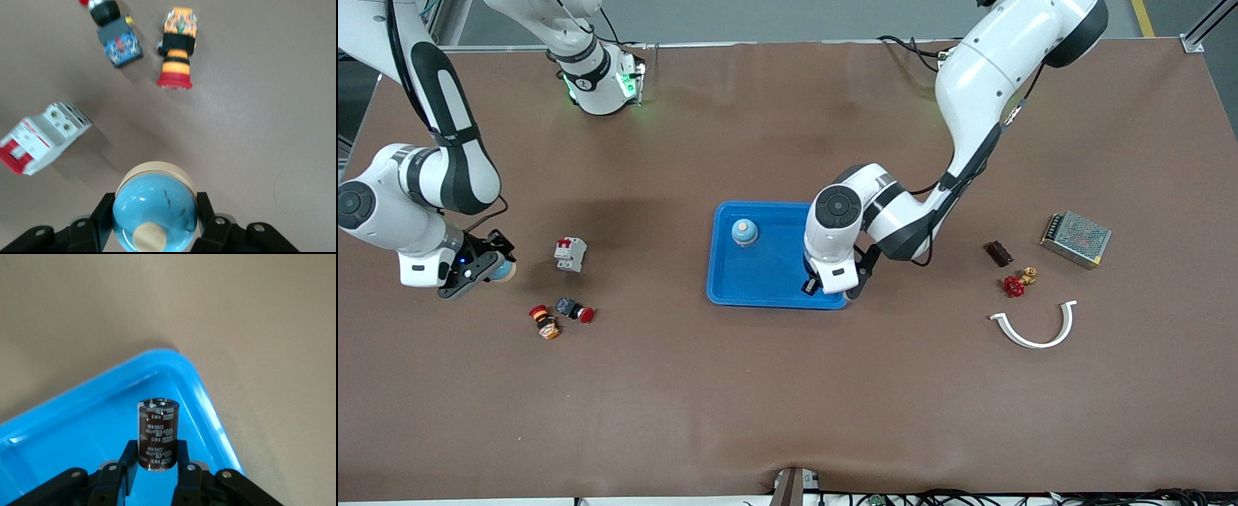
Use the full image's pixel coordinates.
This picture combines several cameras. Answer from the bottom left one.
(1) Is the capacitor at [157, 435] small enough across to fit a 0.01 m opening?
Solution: no
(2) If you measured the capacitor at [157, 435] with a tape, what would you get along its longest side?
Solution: roughly 0.05 m
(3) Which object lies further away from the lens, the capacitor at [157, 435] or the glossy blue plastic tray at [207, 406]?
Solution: the glossy blue plastic tray
